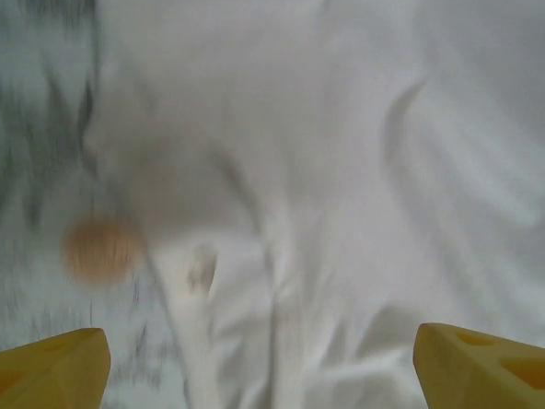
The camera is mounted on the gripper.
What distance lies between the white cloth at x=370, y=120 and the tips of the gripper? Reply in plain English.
About 20.0 cm.
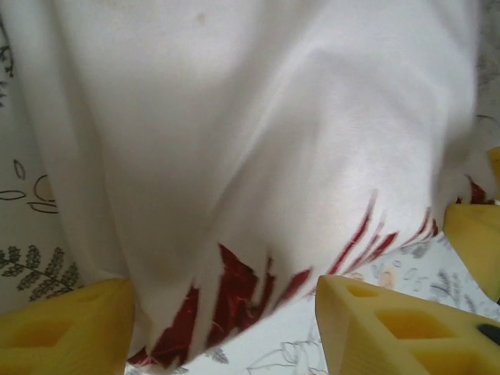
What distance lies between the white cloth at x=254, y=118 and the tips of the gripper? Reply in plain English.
About 5.2 cm.
